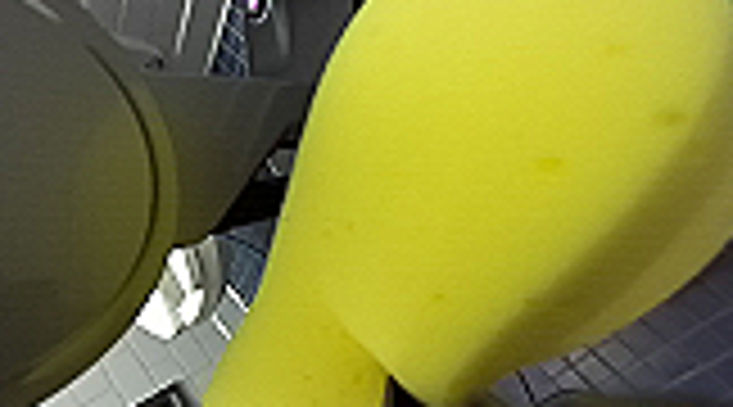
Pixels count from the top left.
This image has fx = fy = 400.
If I'm looking through this camera, how far away is the spot at (708, 305), in metres? Just the number. Answer: 0.626
Identify whichever of the spot at (47, 124) and the spot at (291, 65) lies farther from the camera. Answer: spot at (291, 65)
which of the spot at (33, 264) and the spot at (703, 327) does the camera see from farther away Answer: spot at (703, 327)
Is the spot at (138, 142) less than 0.05 metres from the camera? Reply YES or NO. Answer: NO
dist the spot at (703, 327) to the spot at (110, 151), in metres? Just the number. Answer: 0.831
Based on this photo, what's the distance between the spot at (291, 65) and the spot at (708, 305), in metres? Just the number. Answer: 0.745
